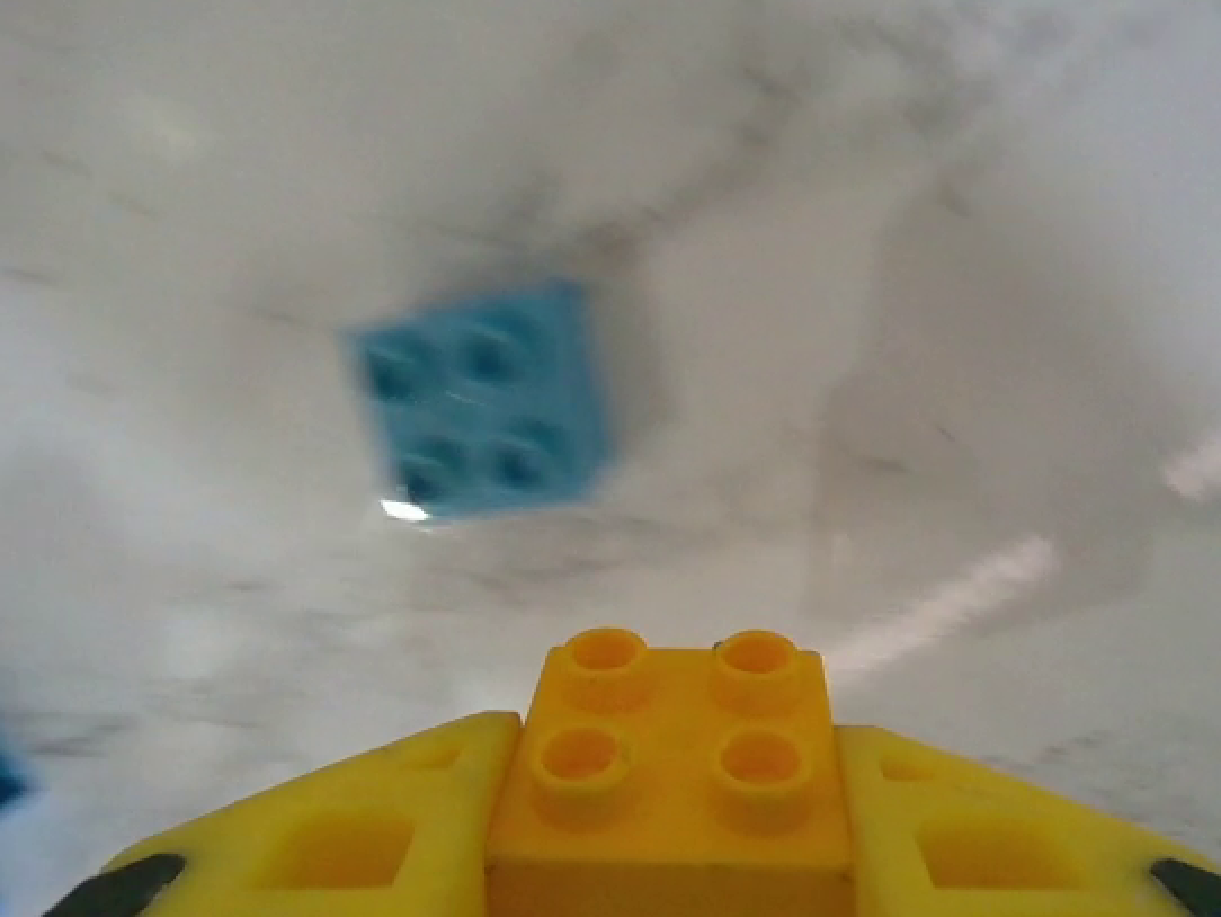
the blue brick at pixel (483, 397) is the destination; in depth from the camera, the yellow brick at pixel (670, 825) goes farther
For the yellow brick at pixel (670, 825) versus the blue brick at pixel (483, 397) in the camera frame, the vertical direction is down.
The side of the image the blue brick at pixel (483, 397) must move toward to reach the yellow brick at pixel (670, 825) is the right.
